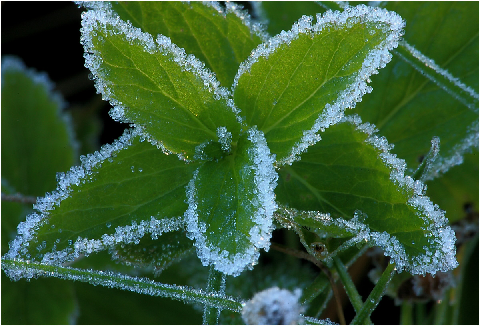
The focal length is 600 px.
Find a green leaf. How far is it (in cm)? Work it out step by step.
Position in the image: (111, 199)
Endpoints: (7, 254), (197, 163)
Apparent size = sqrt((197 - 7)**2 + (254 - 163)**2) = 211 px
Actual size ~ 3.0 cm
Distance = focal length * actual size / apparent size = 600 * 3.0 / 211 = 8.5 cm
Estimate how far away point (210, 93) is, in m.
0.083
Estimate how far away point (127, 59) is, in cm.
7.9
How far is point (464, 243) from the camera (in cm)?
12.0
